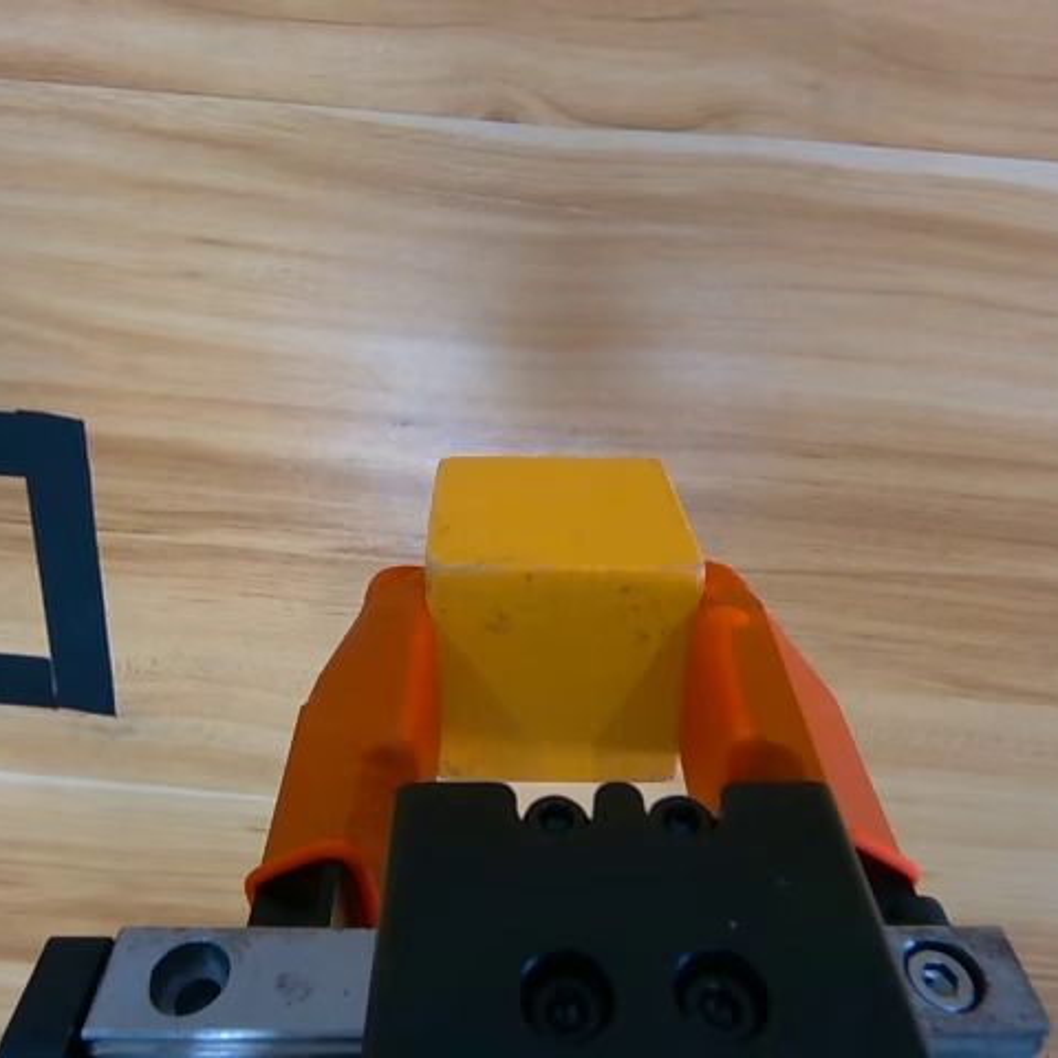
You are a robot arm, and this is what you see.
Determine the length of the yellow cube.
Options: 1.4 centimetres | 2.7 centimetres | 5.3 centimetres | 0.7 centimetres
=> 5.3 centimetres
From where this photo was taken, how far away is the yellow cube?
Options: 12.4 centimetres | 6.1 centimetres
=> 12.4 centimetres
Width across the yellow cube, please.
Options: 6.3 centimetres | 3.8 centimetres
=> 3.8 centimetres
